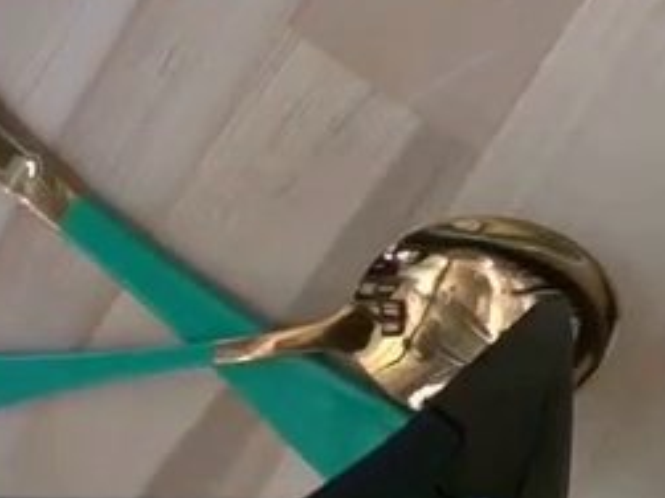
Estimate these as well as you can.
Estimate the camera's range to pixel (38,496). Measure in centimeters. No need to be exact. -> 19 cm.
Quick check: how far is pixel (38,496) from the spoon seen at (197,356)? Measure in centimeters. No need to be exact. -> 5 cm.
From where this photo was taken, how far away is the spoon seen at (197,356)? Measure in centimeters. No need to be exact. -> 18 cm.
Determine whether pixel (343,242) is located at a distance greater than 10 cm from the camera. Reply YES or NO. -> YES.
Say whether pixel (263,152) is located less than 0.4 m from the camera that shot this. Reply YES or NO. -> YES.
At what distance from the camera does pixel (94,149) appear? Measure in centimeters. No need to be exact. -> 19 cm.
